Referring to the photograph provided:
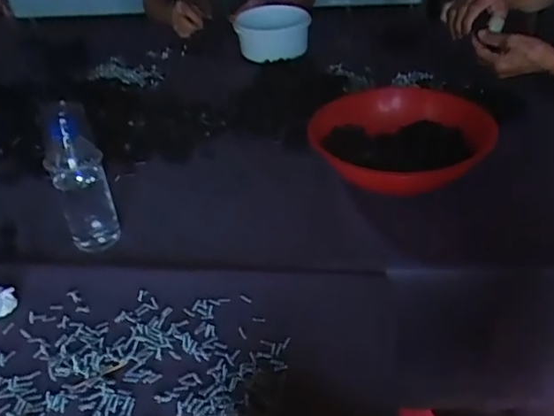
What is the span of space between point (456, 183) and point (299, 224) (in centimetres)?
22.6

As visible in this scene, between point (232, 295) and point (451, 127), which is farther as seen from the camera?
point (451, 127)

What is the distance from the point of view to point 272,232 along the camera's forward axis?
2.660 feet

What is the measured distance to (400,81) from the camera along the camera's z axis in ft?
3.455

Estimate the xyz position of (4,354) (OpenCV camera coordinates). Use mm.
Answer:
(-268, 144, 562)

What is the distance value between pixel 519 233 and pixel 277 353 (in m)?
0.464

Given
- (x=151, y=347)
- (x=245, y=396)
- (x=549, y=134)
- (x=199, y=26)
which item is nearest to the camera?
(x=245, y=396)

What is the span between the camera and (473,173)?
705mm

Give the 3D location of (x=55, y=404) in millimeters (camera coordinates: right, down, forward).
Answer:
(-199, 177, 511)

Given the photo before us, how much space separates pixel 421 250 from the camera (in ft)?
2.596

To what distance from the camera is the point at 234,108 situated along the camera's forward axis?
39.49 inches

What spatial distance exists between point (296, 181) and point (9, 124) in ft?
1.702

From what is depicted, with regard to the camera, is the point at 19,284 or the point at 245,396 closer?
the point at 245,396

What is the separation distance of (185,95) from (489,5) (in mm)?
556

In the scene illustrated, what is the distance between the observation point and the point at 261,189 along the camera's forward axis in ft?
2.616

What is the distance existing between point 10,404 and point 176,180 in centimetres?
40.4

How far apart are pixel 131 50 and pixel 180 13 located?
0.140 meters

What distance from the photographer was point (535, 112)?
802mm

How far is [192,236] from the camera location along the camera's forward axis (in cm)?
83.8

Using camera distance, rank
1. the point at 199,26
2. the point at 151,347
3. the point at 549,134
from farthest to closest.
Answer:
the point at 199,26 → the point at 549,134 → the point at 151,347

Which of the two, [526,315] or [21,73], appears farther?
[21,73]

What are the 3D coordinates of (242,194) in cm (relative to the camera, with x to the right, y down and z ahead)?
(-5.0, -2.0, 80.9)

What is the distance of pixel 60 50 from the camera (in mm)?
1427
